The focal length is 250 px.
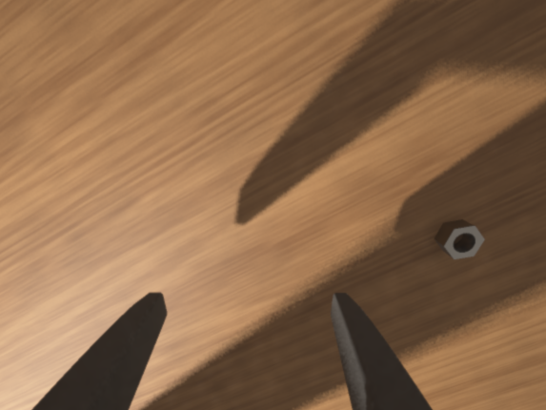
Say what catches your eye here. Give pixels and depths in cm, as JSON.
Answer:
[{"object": "nut", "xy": [464, 243], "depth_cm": 15.0}]

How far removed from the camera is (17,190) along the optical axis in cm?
14.9

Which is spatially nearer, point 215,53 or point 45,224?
point 215,53

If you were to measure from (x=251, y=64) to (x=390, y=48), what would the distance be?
6.9cm

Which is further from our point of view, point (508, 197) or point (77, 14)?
point (508, 197)

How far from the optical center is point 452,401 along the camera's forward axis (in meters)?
0.195

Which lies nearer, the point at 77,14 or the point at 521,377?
the point at 77,14

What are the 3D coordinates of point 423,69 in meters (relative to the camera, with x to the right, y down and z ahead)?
(0.075, -0.068, 0.126)

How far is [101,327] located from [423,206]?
22.8 cm

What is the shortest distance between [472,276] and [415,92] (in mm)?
120

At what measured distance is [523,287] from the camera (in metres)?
0.163

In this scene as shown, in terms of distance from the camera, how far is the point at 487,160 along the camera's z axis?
13.9cm

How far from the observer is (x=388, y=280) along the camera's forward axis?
0.163 metres

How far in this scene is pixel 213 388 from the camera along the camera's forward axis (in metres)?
0.195

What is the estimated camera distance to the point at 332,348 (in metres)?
0.181

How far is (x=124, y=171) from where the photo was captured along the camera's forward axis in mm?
144

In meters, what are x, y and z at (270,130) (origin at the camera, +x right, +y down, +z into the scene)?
(-0.002, -0.040, 0.136)

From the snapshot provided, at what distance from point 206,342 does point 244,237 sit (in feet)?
0.287
